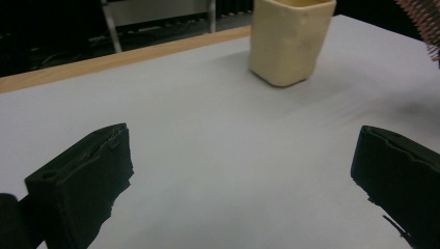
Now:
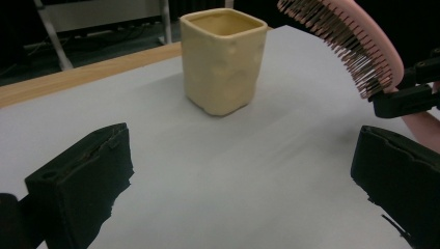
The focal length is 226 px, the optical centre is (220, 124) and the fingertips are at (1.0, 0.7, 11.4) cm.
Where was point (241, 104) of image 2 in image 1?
[301, 77]
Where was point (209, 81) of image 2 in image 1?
[277, 51]
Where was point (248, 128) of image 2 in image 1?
[309, 98]
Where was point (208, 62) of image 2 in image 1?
[279, 33]
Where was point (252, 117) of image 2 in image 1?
[312, 90]
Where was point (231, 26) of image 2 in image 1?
[302, 1]
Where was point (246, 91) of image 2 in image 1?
[308, 65]
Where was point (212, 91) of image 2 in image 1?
[278, 61]
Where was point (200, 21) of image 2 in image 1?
out of view
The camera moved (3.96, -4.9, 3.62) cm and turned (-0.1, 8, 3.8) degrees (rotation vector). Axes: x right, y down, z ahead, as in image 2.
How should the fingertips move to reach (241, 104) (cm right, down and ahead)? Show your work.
In image 1: (301, 77)
Lens distortion: small
With the camera's turn undone = (301, 77) rotated by (0.1, -8, -3.8) degrees = (264, 74)
Parallax in y = 74 - 104 = -30 px
Pixels from centre = 74 - 124 = -50 px
Depth = (focal length * move down - pixels from centre * move ahead) / parallax = (226 * (-4.9) - (-50) * 3.62) / (-30) = (-1107.4 - (-181)) / (-30) = -926.4 / (-30) = 30.9 cm
Right of the camera = (x - centre x) * depth / focal length = (241 - 220) * 30.9 / 226 = 2.9 cm
Down from the camera = (y - centre y) * depth / focal length = (104 - 124) * 30.9 / 226 = -2.7 cm
From the fingertips = (right, down, depth) - fingertips = (2.9, -2.7, 30.9) - (1.0, 0.7, 11.4) = (1.9, -3.4, 19.5) cm
Between the fingers? no
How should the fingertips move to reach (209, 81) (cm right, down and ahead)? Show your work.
In image 1: (277, 51)
Lens distortion: small
With the camera's turn undone = (277, 51) rotated by (0.1, -8, -3.8) degrees = (240, 50)
Parallax in x = 240 - 209 = 31 px
Pixels from centre = 240 - 220 = 20 px
Depth = (focal length * move right - pixels from centre * move ahead) / parallax = (226 * 3.96 - 20 * 3.62) / 31 = (894.96 - 72.4) / 31 = 822.56 / 31 = 26.5 cm
Right of the camera = (x - centre x) * depth / focal length = (209 - 220) * 26.5 / 226 = -1.3 cm
Down from the camera = (y - centre y) * depth / focal length = (81 - 124) * 26.5 / 226 = -5.0 cm
From the fingertips = (right, down, depth) - fingertips = (-1.3, -5.0, 26.5) - (1.0, 0.7, 11.4) = (-2.3, -5.7, 15.1) cm
Between the fingers? no
